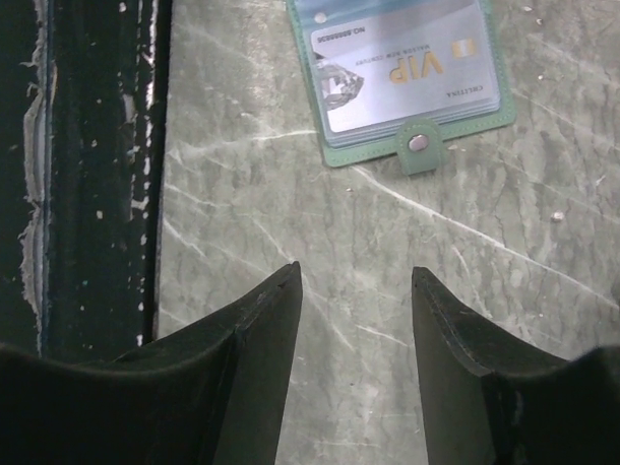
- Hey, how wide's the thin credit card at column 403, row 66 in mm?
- Approx. 54 mm
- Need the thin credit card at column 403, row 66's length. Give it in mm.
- Approx. 90 mm
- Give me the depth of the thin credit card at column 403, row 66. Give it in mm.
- Approx. 226 mm
